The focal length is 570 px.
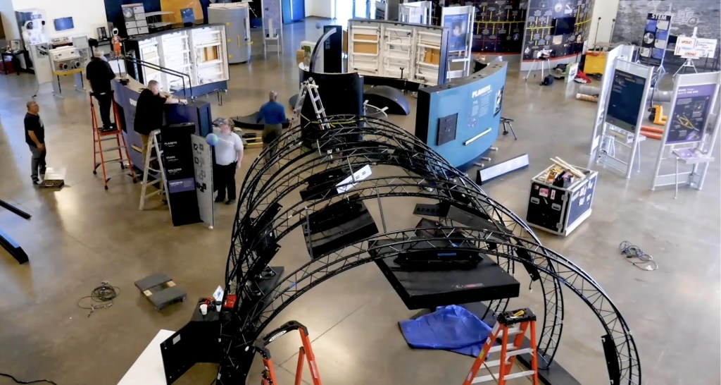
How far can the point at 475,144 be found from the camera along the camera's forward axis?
1195 centimetres

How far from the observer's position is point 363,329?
7.36 meters

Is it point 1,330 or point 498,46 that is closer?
point 1,330

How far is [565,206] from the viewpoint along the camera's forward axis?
9.30 m

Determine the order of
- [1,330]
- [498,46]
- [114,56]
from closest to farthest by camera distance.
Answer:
[1,330], [114,56], [498,46]

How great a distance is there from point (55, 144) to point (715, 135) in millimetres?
13738

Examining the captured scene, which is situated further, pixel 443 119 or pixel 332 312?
pixel 443 119

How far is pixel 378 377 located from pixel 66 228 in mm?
5924

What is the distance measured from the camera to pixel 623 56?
1237 cm

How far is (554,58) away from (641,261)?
40.5 feet

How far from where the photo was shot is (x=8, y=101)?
49.7 ft

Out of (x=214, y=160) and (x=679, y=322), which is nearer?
(x=679, y=322)

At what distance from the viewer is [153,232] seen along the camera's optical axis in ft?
30.7

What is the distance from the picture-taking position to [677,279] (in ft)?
27.7

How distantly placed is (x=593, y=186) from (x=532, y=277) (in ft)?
14.2

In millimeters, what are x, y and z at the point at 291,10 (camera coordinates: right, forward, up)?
(-3151, 26266, 8322)

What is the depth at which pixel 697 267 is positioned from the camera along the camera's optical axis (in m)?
8.76

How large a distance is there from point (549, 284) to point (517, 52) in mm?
13807

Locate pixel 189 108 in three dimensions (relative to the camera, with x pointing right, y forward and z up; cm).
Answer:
(-294, 981, 143)

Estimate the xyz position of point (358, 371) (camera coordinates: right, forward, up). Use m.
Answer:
(-0.03, 6.70, -2.10)

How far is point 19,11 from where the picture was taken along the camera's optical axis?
16.3m

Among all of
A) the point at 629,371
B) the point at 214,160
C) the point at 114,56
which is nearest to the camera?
the point at 629,371

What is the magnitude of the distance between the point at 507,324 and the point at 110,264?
5866 millimetres
